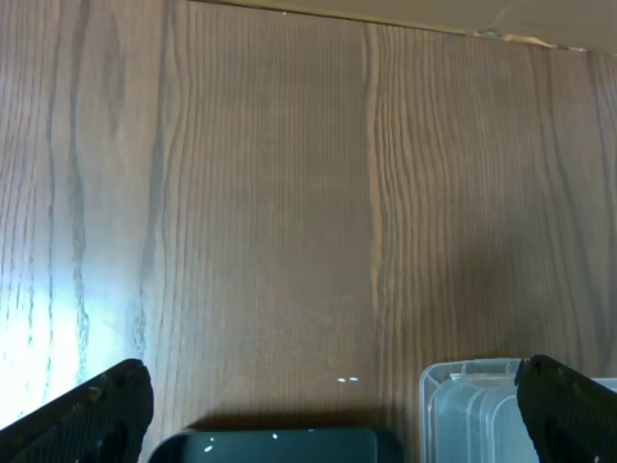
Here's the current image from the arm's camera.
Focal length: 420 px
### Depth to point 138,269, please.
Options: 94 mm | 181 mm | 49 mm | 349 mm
349 mm

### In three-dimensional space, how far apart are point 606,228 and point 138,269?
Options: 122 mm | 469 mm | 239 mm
469 mm

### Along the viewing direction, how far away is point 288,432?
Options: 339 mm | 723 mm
339 mm

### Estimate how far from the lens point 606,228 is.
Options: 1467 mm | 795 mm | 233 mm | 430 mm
430 mm

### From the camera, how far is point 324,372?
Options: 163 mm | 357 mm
357 mm

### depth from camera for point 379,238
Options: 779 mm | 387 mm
387 mm

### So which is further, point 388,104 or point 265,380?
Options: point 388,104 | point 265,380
point 388,104

